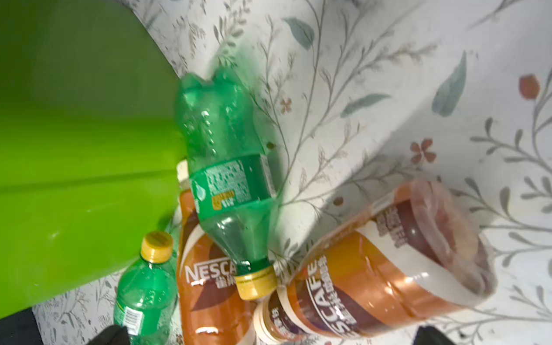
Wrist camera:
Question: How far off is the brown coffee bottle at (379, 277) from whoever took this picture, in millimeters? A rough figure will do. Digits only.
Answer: 130

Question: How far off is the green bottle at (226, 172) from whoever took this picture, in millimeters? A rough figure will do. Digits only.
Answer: 199

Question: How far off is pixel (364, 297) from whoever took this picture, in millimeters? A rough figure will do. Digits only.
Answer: 137

